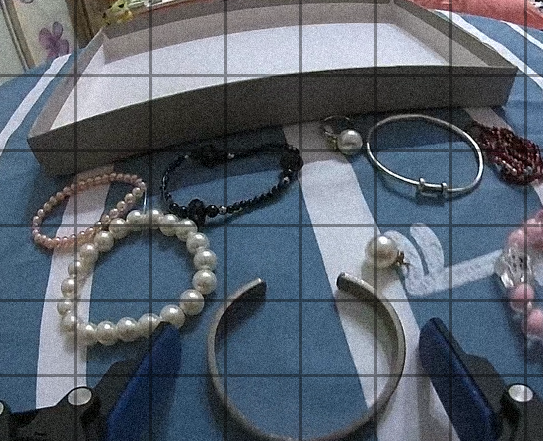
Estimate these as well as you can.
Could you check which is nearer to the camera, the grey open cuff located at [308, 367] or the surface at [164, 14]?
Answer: the grey open cuff located at [308, 367]
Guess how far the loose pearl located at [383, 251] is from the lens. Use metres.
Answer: 0.125 meters
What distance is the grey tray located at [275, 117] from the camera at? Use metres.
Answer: 0.185 meters
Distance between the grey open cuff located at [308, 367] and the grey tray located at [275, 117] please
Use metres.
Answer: 0.132 meters
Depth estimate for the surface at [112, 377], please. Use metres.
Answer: 0.076 meters
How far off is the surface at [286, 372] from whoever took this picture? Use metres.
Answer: 0.108 meters
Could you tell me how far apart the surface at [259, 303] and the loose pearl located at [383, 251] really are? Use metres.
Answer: 0.051 meters
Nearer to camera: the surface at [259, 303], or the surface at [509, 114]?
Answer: the surface at [259, 303]
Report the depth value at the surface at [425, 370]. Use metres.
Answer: 0.102 meters
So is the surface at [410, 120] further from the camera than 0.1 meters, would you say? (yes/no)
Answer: yes
